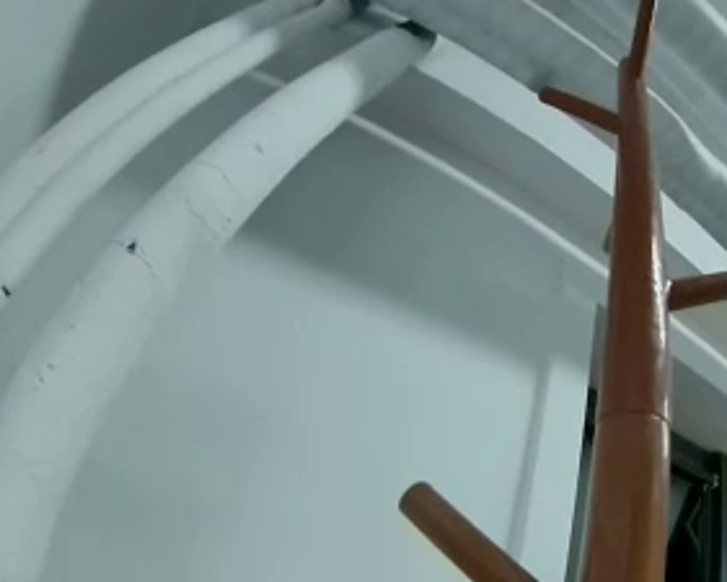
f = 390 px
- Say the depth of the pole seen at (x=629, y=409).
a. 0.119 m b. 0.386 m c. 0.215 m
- a.
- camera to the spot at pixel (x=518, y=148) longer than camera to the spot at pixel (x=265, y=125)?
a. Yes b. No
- a.
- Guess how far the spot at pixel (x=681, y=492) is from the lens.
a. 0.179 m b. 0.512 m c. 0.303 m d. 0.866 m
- d.
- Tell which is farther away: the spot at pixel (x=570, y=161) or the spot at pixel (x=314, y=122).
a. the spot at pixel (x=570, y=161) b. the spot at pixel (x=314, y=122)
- a.
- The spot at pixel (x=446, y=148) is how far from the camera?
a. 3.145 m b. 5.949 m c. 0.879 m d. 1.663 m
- c.
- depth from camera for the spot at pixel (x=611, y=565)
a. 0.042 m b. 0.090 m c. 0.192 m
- b.
